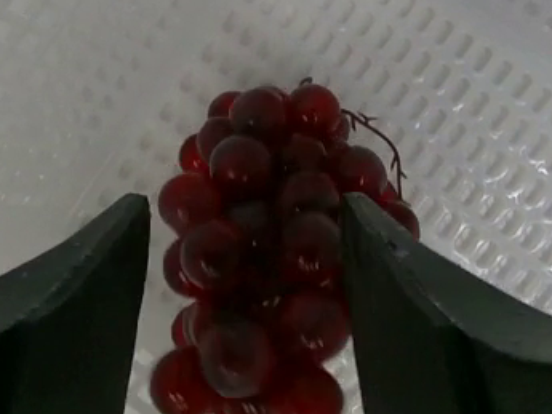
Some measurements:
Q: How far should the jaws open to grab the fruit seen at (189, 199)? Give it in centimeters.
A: 2.0 centimeters
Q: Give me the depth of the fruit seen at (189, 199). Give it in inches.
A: 8.0 inches
